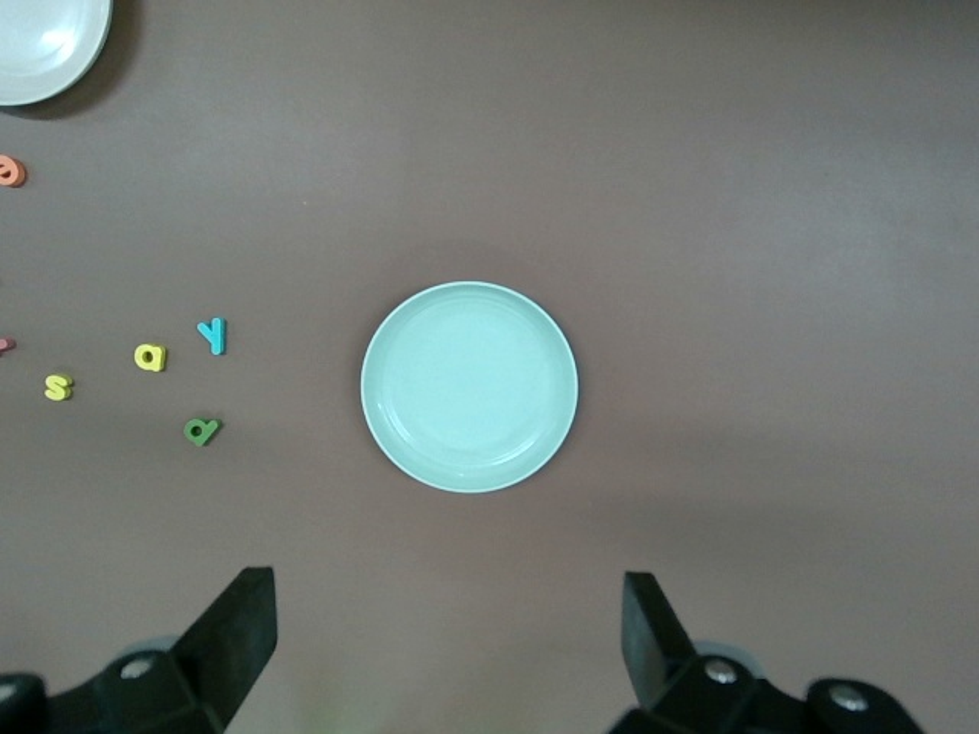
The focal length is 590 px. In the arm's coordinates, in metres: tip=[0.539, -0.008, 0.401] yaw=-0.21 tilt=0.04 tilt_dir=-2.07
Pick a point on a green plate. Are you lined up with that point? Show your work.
Green plate: pixel (471, 386)
Spot straight below the gripper: (482, 366)
Error right in the picture ~ -0.011 m
Error up in the picture ~ -0.019 m
Picture right, in the arm's axes = (cos(yaw), sin(yaw)) = (cos(-0.21), sin(-0.21)) = (0.978, -0.208)
Picture up, in the arm's axes = (-sin(yaw), cos(yaw)) = (0.208, 0.978)
Move = error right * picture right + error up * picture up = -0.011 * (0.978, -0.208) + (-0.019) * (0.208, 0.978) = (-0.015, -0.016) m
Goal = tip + move = (0.539, -0.008) + (-0.015, -0.016) = (0.524, -0.024) m
Distance to move = sqrt((-0.015)**2 + (-0.016)**2) = 0.022 m
Lined up (within 0.02 m)? 0.022 >= 0.02, so no
